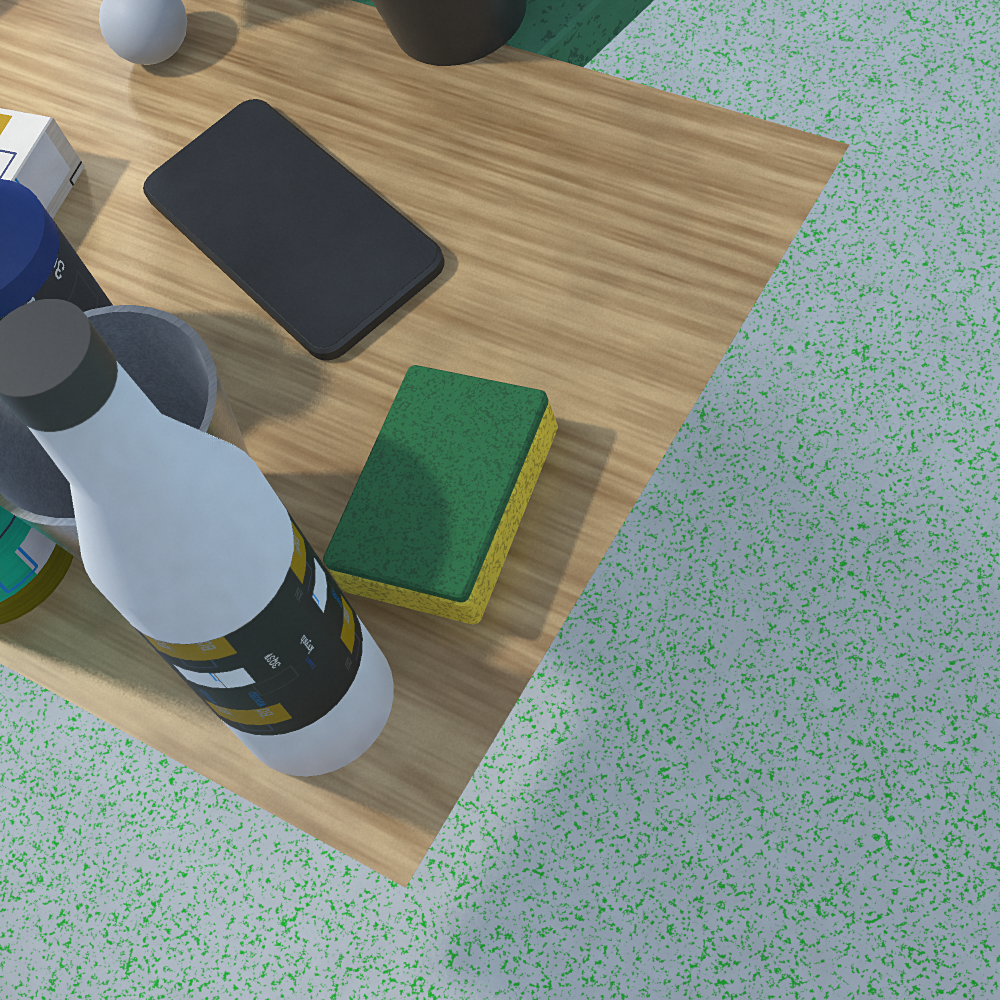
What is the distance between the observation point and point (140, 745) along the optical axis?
5.087 ft

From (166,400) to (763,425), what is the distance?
99.9cm

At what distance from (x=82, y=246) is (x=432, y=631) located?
0.879 feet

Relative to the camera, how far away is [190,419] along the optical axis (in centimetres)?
65.3

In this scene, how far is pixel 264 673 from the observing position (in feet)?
1.770

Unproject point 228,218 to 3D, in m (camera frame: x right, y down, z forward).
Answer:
(-0.119, -0.123, 0.743)

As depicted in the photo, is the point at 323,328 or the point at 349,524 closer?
the point at 349,524

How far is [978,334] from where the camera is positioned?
61.83 inches

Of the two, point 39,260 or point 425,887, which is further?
point 425,887

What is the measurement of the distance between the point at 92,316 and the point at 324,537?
0.404 feet

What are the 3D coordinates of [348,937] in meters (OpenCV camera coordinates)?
(-0.127, 0.366, 1.418)

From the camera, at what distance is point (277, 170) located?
751 mm

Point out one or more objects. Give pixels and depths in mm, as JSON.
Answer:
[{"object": "bottle", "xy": [197, 552], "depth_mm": 485}]

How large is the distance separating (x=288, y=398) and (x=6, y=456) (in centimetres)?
13.0

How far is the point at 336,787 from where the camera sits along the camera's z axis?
1.993 feet

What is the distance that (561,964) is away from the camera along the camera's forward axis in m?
1.367

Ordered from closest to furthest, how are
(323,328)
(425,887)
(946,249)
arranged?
(323,328) → (425,887) → (946,249)

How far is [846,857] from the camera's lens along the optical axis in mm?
1360
